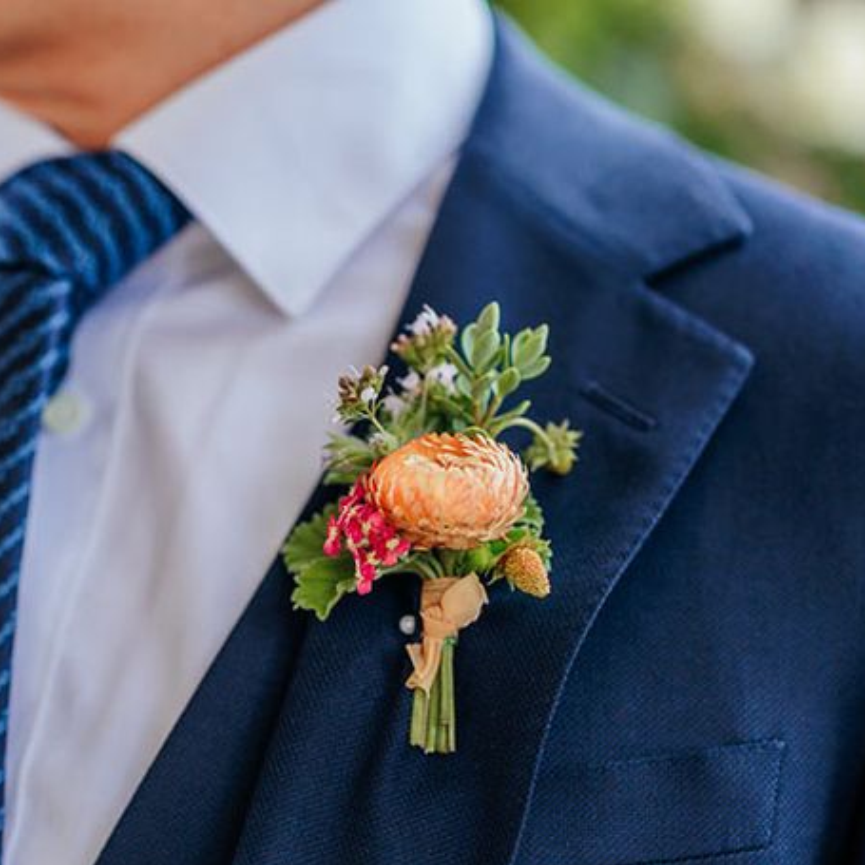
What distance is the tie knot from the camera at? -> about 889 mm
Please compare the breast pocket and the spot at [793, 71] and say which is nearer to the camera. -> the breast pocket
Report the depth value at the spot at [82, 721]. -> about 843 mm
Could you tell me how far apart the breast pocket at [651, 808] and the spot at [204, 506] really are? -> about 170 mm
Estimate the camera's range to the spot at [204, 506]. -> about 850 mm
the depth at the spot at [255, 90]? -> about 871 mm
